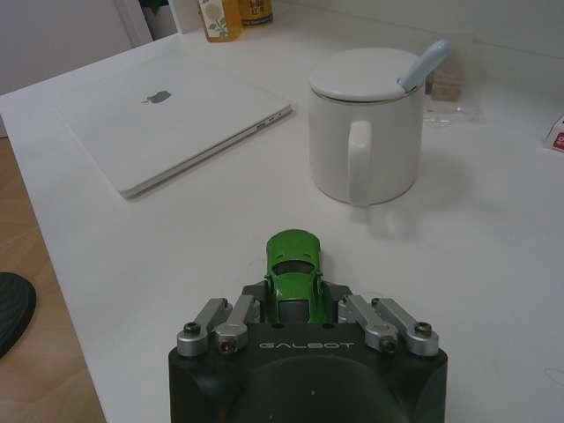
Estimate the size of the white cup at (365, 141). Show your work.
Actual span ≈ 12.3 cm
Edges: (365, 48), (365, 205)
Apparent span = 205 - 48 = 157 px
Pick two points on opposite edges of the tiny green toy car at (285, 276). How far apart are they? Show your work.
Actual span ≈ 3.4 cm
Edges: (265, 278), (321, 275)
Apparent span = √((321 - 265)² + (278 - 275)²) = 56 px
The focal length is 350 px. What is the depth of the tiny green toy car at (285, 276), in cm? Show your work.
Distance = focal length · actual span / apparent span = 350 · 3.4 / 56 = 21.2 cm
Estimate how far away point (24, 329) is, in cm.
114.1
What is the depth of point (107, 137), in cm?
39.8
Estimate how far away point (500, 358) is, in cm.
18.8
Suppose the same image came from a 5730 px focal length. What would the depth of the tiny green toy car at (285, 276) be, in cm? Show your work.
Distance = focal length · actual span / apparent span = 5730 · 3.4 / 56 = 347.9 cm
